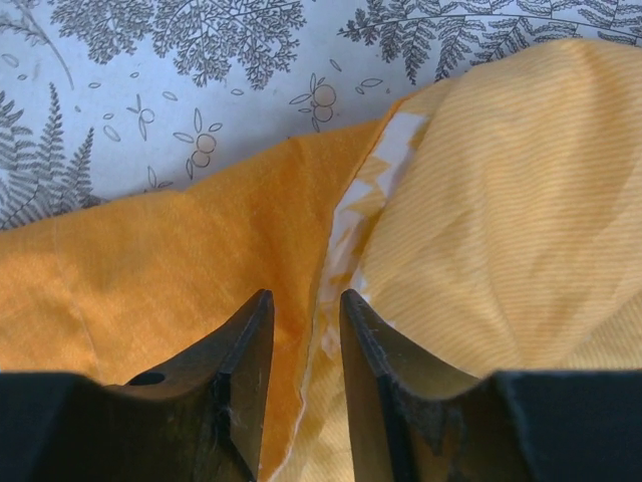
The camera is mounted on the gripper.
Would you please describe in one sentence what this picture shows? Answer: Two dark gripper fingers are positioned over orange and pale yellow-orange fabric lying on a white surface printed with grey leaves and plants.
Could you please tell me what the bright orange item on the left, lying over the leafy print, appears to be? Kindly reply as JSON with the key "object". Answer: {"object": "piece of orange cloth"}
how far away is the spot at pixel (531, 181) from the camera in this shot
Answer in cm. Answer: 16.4 cm
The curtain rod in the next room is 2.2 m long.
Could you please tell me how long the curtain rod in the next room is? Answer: The curtain rod in the next room is 2.2 m long.
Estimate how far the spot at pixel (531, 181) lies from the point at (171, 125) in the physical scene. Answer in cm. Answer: 16.1 cm
